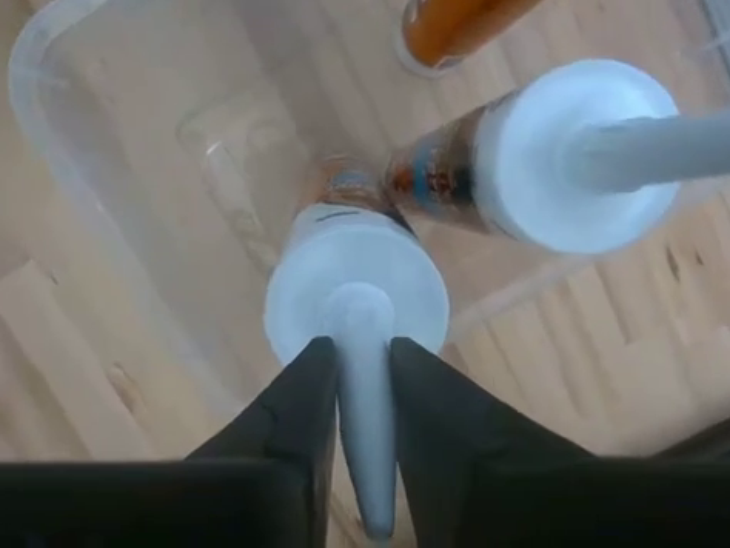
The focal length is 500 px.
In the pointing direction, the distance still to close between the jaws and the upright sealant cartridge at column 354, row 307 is 0.007 metres.
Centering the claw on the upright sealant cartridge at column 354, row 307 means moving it 0.002 metres to the left and 0.009 metres up.
